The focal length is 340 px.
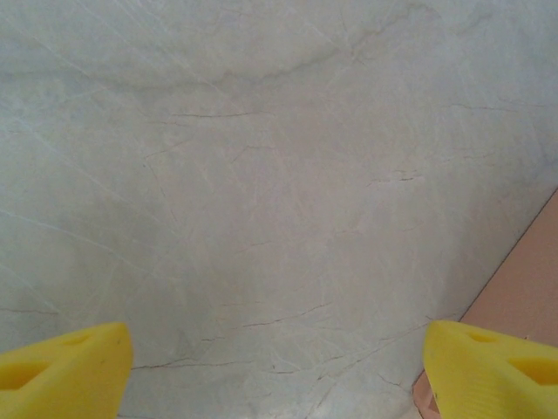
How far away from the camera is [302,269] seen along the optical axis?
0.156m

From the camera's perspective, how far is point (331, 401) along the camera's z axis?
0.159m

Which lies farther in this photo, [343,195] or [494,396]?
[343,195]

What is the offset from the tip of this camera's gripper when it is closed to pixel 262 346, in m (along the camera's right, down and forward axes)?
(-0.006, 0.023, 0.054)

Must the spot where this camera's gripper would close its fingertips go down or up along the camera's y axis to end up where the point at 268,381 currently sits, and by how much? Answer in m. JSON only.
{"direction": "down", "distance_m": 0.038}

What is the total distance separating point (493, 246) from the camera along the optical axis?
213 millimetres

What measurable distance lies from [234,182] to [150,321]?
0.210ft

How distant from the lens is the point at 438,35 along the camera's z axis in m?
0.202

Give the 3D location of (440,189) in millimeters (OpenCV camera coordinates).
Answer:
(96, -12, 196)

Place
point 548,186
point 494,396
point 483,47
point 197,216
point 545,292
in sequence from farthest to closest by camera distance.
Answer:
point 548,186
point 483,47
point 545,292
point 197,216
point 494,396

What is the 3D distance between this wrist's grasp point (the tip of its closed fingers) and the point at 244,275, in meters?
0.054

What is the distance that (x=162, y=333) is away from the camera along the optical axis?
130 mm

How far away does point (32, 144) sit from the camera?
0.116 m

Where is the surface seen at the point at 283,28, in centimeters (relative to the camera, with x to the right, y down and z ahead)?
(0.5, -8.5, 15.8)

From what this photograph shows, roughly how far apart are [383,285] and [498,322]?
5.9 cm

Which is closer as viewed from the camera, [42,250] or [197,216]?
[42,250]

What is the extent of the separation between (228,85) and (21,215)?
3.60 inches

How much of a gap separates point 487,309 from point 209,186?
0.163 m

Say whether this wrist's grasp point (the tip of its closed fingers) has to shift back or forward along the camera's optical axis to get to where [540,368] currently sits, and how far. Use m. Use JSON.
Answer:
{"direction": "back", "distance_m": 0.022}

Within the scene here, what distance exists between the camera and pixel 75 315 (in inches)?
4.66

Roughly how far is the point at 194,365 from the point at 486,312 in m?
0.154

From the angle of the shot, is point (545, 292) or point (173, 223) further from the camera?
point (545, 292)

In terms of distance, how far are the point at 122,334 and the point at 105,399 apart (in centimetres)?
1.5

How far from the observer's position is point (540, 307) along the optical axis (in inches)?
6.22

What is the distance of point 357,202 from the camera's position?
0.561ft

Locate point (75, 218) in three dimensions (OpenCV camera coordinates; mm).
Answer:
(-70, 3, 120)

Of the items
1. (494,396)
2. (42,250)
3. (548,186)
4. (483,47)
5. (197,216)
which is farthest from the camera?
(548,186)
